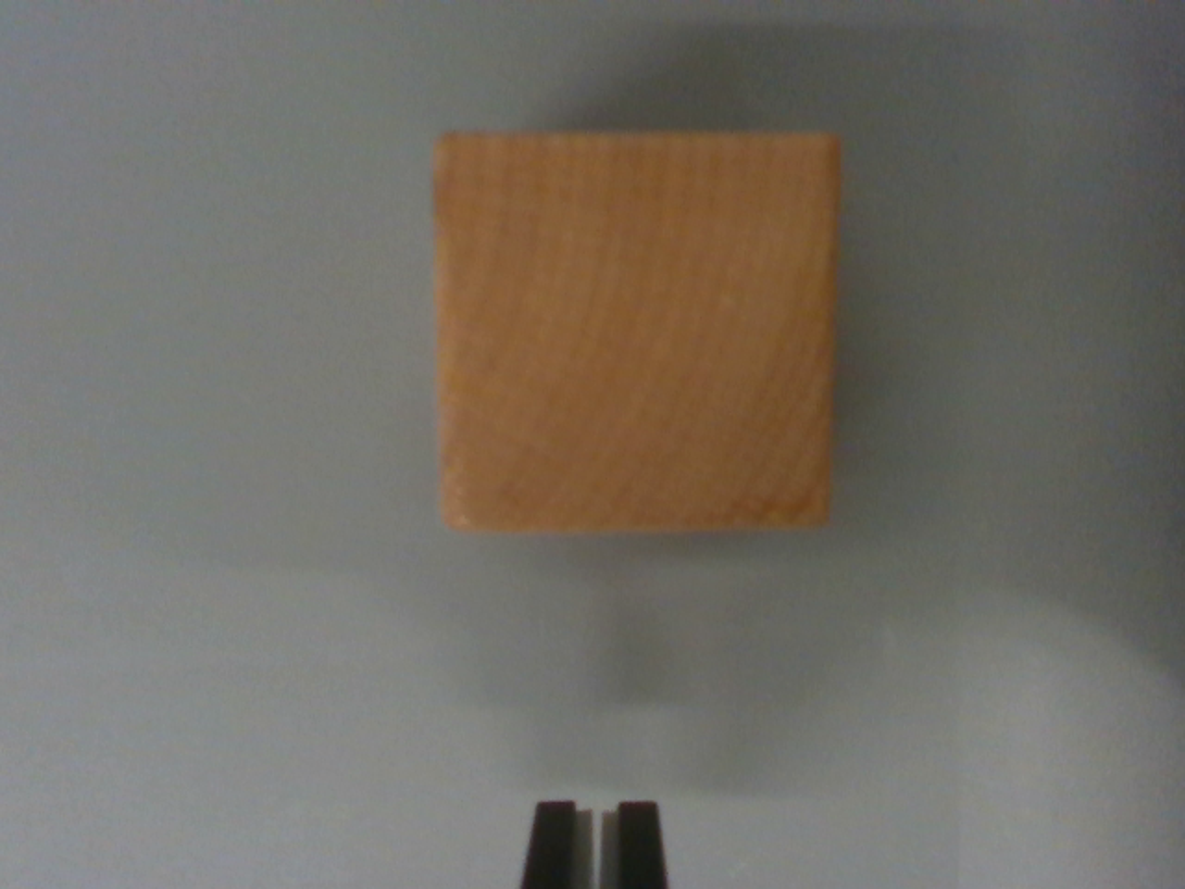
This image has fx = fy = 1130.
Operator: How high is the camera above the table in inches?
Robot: It's 6.6 in up.
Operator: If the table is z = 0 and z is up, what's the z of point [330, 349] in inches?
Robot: Its height is 0.0 in.
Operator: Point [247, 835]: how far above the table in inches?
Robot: Its height is 0.0 in.
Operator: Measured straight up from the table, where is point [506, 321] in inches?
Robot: It's 1.7 in up.
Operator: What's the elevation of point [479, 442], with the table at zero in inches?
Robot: Its height is 1.7 in.
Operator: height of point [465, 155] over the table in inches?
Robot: Its height is 1.7 in.
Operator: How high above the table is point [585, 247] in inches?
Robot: It's 1.7 in up.
